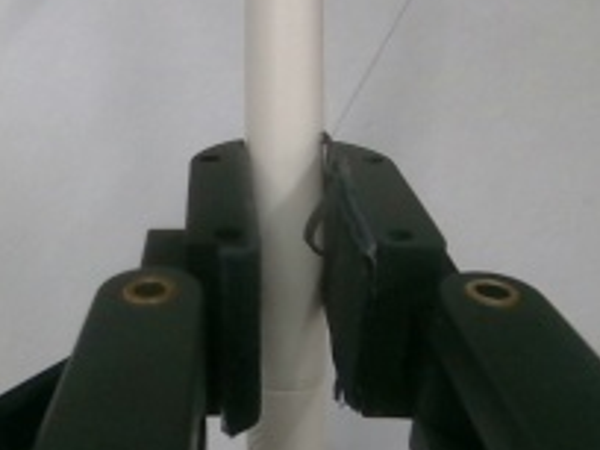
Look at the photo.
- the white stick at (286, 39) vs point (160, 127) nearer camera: the white stick at (286, 39)
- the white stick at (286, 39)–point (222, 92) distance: 12 cm
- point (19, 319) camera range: 17 cm
